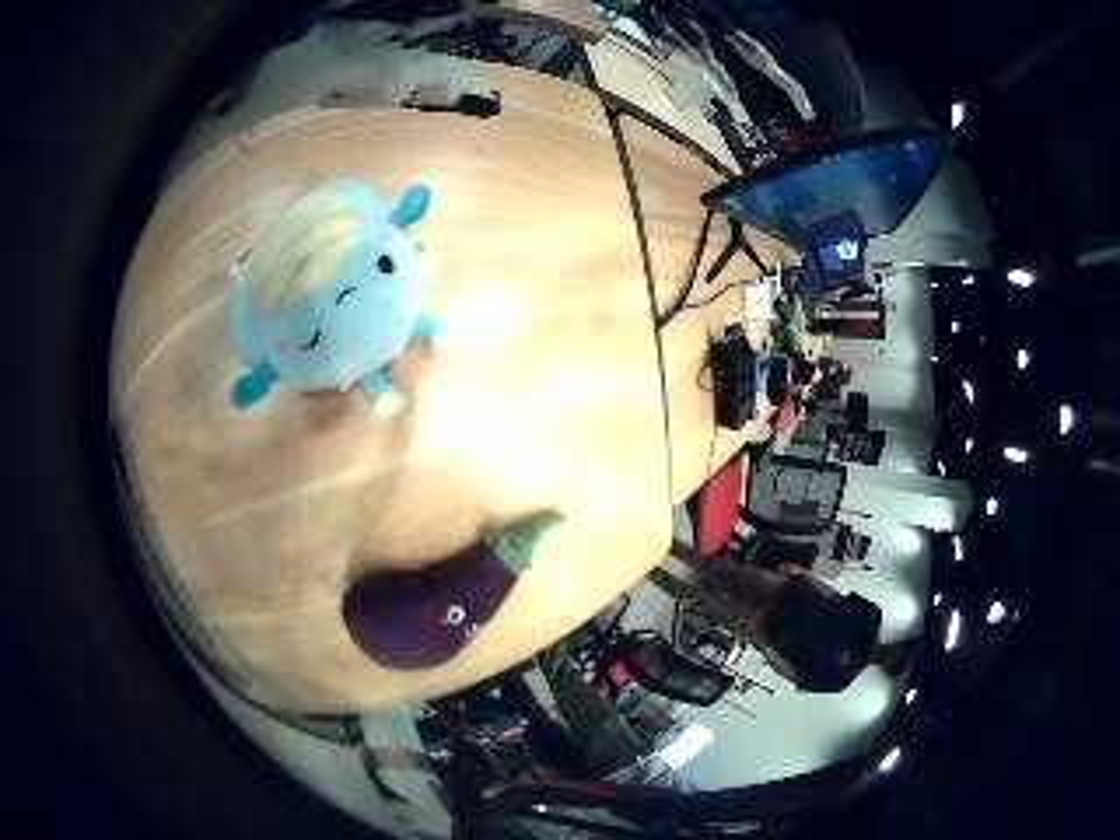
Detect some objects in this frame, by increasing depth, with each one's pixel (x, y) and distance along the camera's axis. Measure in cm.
- red chair: [715, 509], 104.1 cm
- red chair: [789, 411], 171.8 cm

